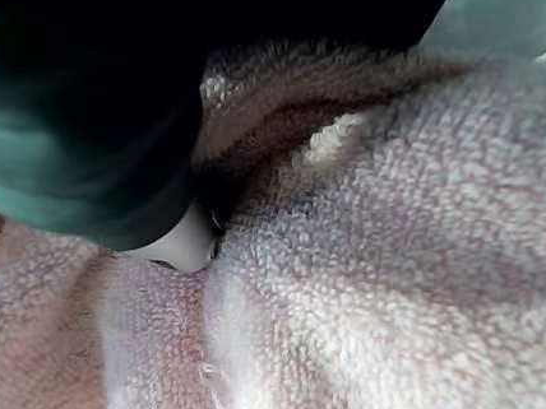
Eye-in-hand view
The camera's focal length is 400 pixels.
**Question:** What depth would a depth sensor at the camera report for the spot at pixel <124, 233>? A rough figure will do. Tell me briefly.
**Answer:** About 9 centimetres from the camera.

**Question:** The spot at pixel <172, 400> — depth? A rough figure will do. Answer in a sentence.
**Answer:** I'd say 9 centimetres.

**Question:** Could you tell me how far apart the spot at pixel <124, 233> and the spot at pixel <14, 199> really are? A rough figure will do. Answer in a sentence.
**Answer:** It's about 2 centimetres.

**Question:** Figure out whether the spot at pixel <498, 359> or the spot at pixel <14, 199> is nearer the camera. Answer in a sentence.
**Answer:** The spot at pixel <14, 199> sits closer.

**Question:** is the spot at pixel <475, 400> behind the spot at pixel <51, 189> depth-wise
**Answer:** Yes.

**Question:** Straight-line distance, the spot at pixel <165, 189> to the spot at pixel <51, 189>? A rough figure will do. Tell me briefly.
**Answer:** Roughly 2 centimetres.

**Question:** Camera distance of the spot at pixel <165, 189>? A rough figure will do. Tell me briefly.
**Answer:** Looks like 9 centimetres.

